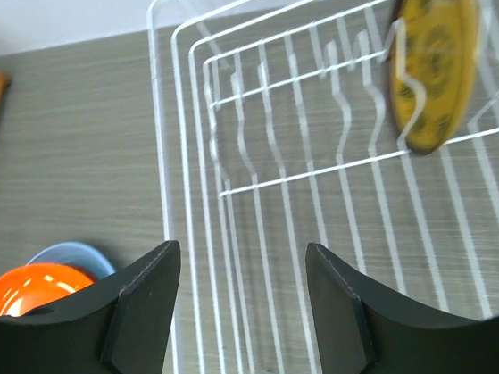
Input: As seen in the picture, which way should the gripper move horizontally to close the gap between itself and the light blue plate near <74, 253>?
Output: left
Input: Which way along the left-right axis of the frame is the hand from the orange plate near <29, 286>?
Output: right
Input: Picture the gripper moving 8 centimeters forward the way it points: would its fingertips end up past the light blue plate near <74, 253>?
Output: no
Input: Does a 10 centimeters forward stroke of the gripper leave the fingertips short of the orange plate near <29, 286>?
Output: yes
